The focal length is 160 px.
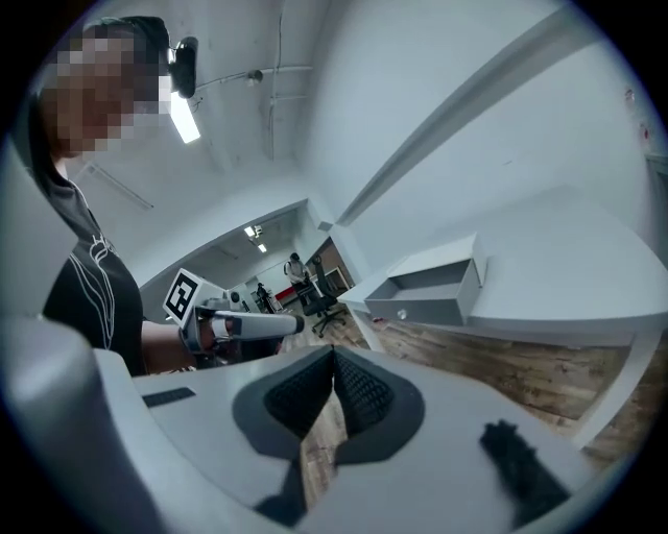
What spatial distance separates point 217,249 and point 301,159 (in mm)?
4422

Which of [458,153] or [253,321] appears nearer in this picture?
[253,321]

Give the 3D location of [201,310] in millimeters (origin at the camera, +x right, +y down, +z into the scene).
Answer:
(-163, 53, 157)

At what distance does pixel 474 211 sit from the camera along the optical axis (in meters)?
0.849

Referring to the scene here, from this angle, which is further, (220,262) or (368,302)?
(220,262)

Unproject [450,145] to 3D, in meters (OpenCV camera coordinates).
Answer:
(0.779, -0.823, 0.761)

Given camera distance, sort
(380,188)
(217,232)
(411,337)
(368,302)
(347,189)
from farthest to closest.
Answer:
(217,232) > (347,189) > (380,188) > (411,337) > (368,302)

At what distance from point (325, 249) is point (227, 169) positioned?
2775mm

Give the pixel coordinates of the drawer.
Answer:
(428, 295)

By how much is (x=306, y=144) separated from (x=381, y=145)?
151.2 cm

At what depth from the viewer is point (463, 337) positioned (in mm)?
909

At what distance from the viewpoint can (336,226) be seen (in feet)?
8.418

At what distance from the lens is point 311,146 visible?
6.396 feet

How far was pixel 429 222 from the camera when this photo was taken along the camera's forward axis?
1.241 meters

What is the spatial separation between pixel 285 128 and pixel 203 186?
166.2 cm

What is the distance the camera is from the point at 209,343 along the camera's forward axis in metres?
0.157

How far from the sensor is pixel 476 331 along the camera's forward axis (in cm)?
21.2

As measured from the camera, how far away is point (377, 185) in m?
1.554
